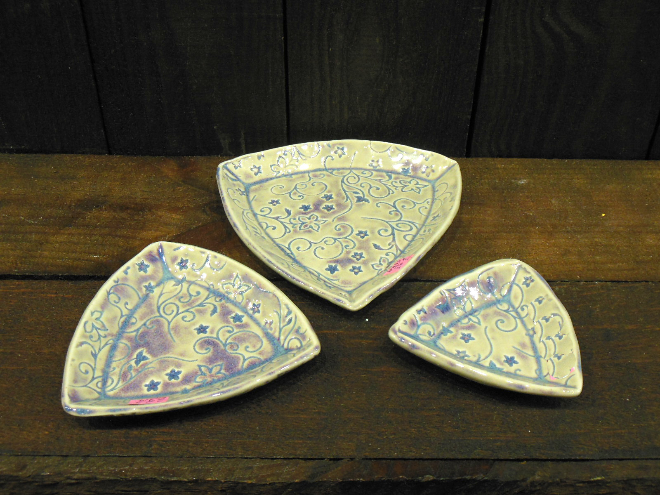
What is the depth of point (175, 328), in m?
0.492
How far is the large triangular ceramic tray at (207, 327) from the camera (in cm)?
50.3
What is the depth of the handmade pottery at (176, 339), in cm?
50.3
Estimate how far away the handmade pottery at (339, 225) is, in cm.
57.7
